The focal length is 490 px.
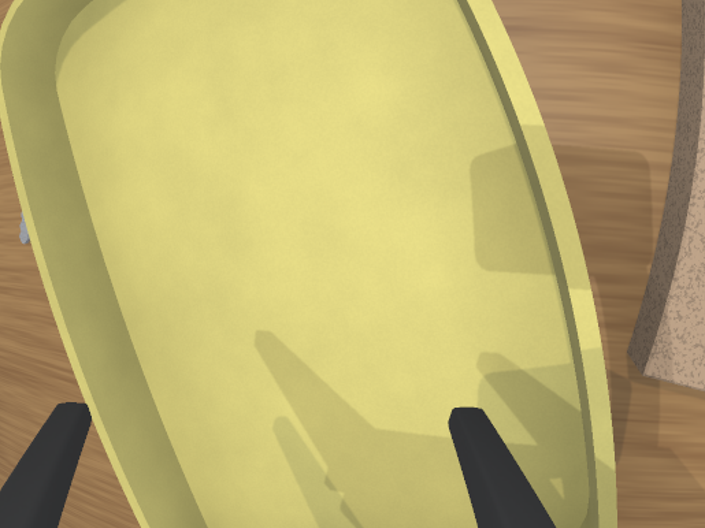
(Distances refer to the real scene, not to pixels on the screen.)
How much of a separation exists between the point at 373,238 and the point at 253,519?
12.7 centimetres

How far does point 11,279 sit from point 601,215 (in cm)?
26.1

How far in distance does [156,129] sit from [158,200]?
27mm

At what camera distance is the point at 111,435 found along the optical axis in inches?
6.26

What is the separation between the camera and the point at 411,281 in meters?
0.15

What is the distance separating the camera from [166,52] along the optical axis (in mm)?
158

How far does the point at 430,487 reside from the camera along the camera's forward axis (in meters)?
0.16

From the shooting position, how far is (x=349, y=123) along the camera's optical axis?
0.475 feet

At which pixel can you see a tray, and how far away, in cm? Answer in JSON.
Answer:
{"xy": [307, 268], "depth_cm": 15.7}

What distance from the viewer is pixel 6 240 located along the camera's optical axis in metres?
0.20

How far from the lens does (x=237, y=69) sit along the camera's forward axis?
152mm

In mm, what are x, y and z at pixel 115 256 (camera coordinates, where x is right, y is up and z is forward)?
(-95, 4, 180)

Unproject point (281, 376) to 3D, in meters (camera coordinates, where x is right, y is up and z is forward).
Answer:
(-0.024, -0.039, 0.166)

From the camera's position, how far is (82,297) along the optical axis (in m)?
0.17

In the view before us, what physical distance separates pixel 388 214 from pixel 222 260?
61 mm
